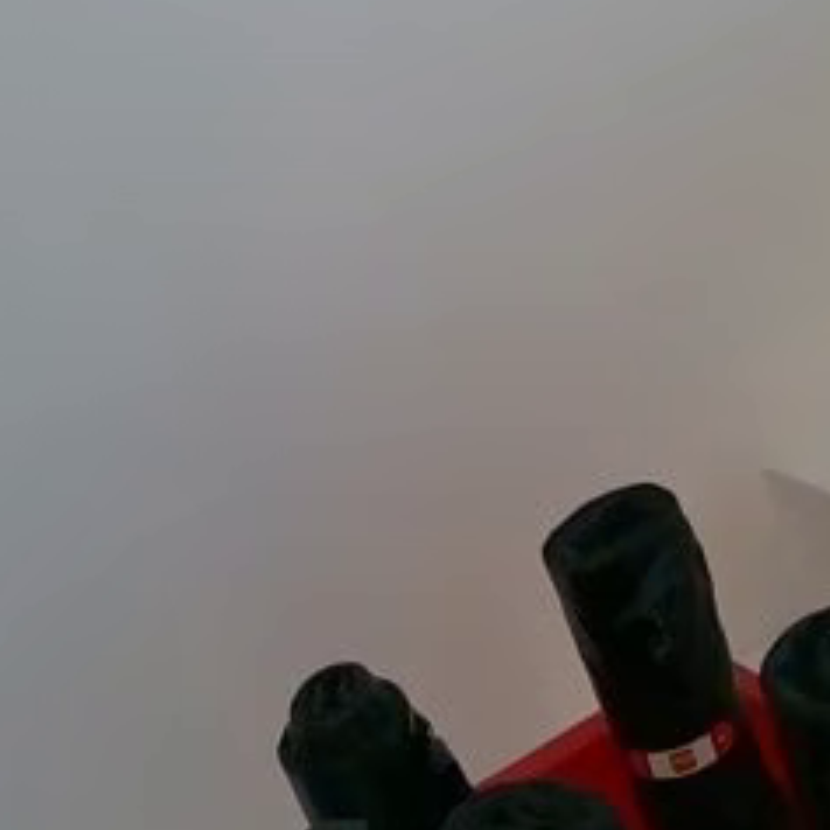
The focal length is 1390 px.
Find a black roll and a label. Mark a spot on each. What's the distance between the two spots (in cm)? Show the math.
Black roll: pixel (628, 569), depth ≈ 39.0 cm
Label: pixel (656, 765), depth ≈ 41.6 cm
Offset in the image plane ≈ 6.3 cm
Depth offset = 41.6 - 39.0 = 2.6 cm
Total distance = √(offset in the image plane² + depth offset²) = √(6.3² + 2.6²) = 6.8 cm
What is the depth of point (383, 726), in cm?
35.6
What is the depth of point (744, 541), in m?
0.618
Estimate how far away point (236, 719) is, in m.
0.518
